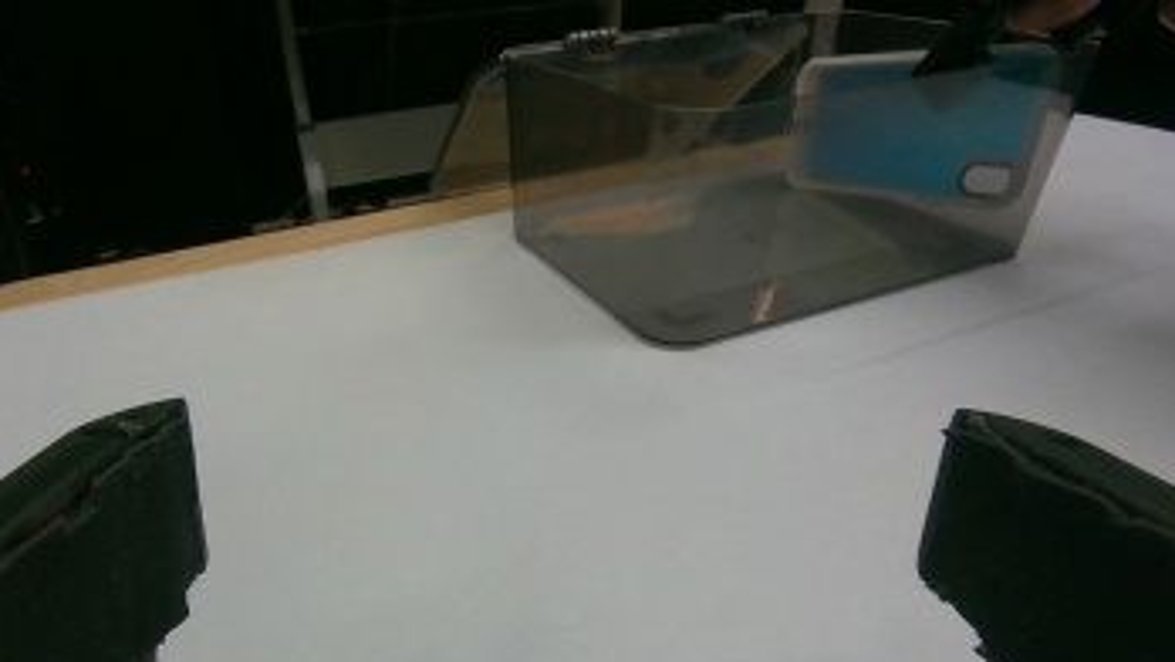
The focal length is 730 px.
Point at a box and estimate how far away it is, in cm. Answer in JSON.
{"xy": [764, 177], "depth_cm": 27.6}
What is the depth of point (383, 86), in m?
1.621
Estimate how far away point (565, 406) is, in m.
0.280
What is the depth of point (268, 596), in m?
0.208
